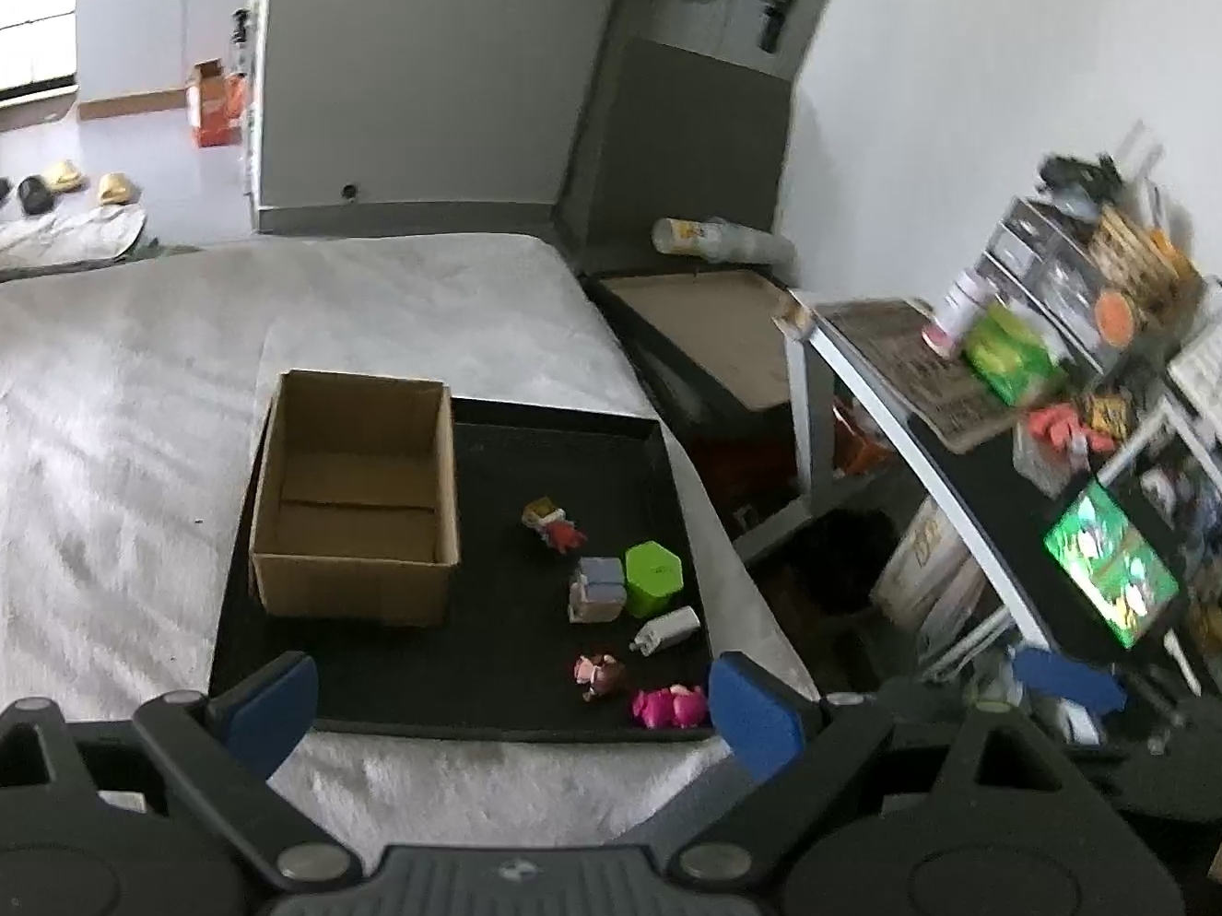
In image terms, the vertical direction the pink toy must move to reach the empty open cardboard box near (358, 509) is up.
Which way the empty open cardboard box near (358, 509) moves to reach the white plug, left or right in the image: right.
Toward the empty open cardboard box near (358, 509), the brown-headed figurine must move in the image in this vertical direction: up.
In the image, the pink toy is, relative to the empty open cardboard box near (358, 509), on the right.
